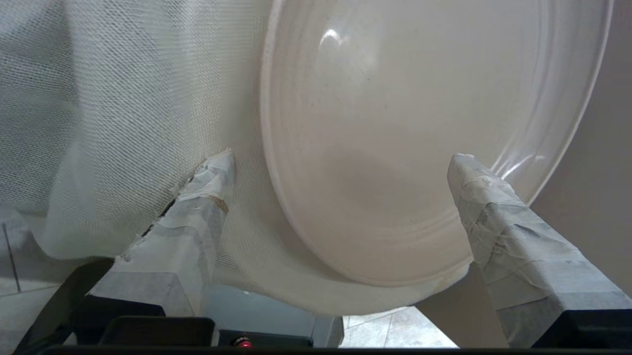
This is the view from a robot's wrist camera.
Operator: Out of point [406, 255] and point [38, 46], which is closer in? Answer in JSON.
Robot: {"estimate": "point [38, 46]"}
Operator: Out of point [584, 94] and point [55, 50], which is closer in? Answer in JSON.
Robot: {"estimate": "point [55, 50]"}
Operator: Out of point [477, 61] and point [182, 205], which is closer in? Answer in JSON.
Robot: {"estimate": "point [182, 205]"}
